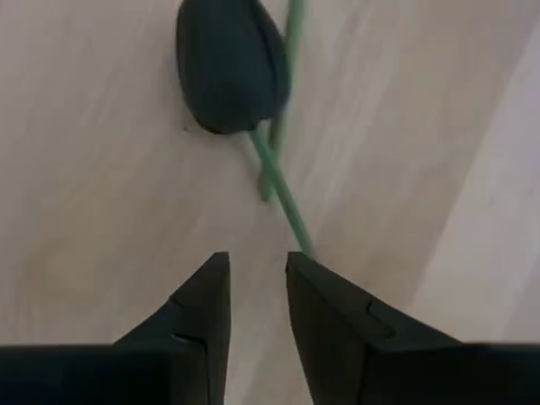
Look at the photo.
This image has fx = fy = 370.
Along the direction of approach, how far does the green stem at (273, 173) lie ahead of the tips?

Approx. 1.4 in

